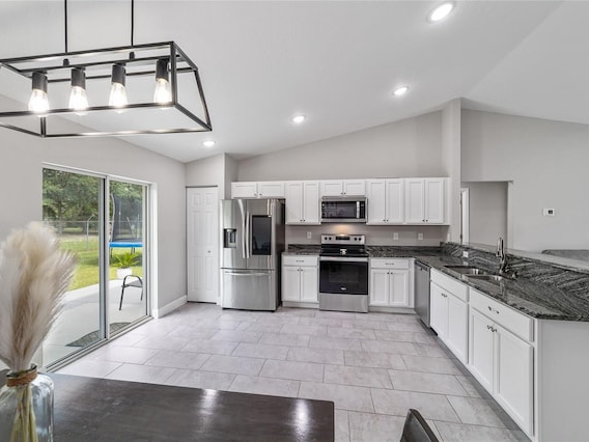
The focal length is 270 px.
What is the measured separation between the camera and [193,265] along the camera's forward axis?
4.73 m

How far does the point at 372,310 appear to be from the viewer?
14.0 feet

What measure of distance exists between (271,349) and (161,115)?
2.84 meters

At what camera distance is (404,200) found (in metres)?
4.29

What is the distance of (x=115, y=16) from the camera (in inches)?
62.9

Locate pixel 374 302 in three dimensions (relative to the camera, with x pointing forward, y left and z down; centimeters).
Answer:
(417, -126, 127)

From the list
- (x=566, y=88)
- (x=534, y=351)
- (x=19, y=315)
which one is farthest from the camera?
(x=566, y=88)

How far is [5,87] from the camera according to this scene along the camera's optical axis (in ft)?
6.63

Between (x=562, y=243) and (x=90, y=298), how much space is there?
6961mm

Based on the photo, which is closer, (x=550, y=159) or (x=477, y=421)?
(x=477, y=421)

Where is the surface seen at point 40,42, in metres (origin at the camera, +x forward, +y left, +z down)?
(1.69, 1.58, -1.12)

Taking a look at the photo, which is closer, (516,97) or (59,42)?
(59,42)

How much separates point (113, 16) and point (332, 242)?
3.86 metres

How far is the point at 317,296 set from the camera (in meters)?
4.33

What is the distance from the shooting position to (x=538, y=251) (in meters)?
4.39

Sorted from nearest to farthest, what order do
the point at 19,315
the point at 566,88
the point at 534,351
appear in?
the point at 19,315
the point at 534,351
the point at 566,88

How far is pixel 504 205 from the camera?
15.6 ft

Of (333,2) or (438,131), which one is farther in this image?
(438,131)

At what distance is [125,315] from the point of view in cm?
381

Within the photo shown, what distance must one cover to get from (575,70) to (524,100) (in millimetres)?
796

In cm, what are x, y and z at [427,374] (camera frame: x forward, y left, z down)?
(256, -128, 147)

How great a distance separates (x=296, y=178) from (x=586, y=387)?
419 centimetres

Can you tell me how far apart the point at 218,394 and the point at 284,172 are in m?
4.29
